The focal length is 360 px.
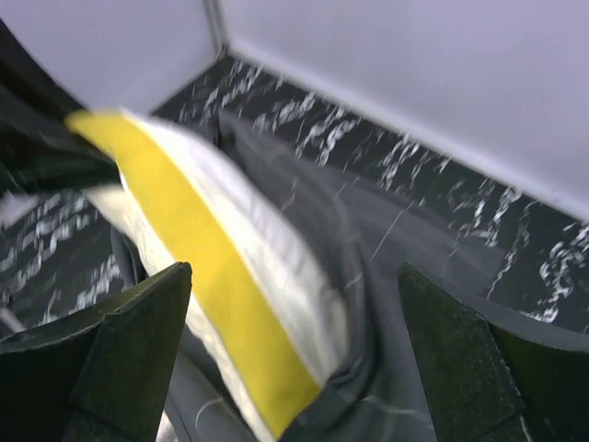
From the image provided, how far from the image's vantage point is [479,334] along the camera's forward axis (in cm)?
8.7

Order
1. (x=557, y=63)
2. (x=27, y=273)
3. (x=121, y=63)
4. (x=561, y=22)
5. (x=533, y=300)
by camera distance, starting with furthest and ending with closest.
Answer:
(x=121, y=63) > (x=27, y=273) > (x=533, y=300) > (x=557, y=63) > (x=561, y=22)

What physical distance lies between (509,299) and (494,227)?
13.1cm

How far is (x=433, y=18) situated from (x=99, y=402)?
0.665m

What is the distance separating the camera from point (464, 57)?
58.4 centimetres

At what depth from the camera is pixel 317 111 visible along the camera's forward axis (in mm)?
783

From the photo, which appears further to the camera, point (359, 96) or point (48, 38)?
point (359, 96)

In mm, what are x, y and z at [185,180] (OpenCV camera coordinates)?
(-69, -27, 221)

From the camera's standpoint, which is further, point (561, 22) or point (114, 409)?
point (561, 22)

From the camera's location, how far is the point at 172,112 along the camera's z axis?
793 millimetres

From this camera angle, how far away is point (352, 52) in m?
0.711

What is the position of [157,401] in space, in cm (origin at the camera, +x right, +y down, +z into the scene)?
(-4.6, 5.8, 11.7)

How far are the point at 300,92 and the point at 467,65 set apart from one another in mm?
358

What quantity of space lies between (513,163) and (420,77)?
0.779ft

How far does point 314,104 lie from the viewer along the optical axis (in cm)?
79.3

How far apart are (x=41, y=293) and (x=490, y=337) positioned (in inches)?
27.41

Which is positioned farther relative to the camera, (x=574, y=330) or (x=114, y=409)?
(x=574, y=330)

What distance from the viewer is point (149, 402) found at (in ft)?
0.362

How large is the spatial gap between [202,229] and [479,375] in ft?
0.545

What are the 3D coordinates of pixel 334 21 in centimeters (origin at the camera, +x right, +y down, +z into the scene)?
(6.9, -38.7, 68.2)

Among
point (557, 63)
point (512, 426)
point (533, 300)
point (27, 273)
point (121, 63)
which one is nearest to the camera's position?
point (512, 426)

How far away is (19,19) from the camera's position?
0.571 m

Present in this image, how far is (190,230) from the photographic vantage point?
214 mm
